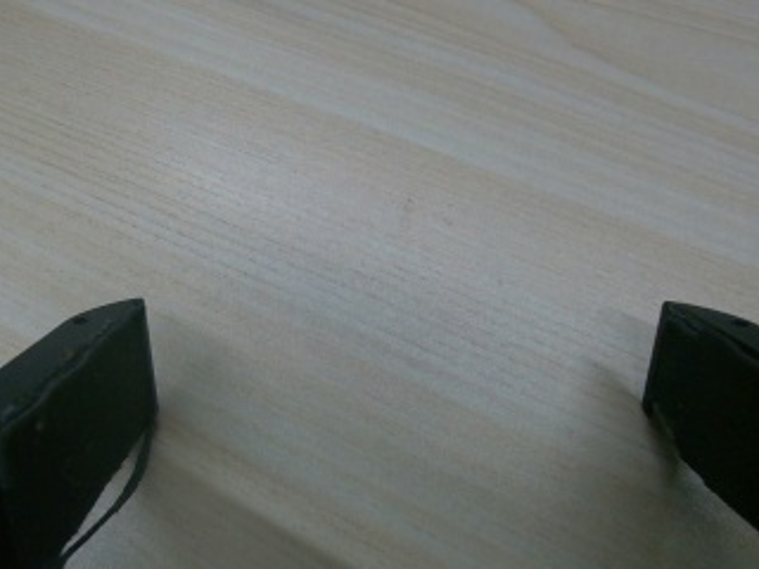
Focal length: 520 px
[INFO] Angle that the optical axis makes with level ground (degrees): 63
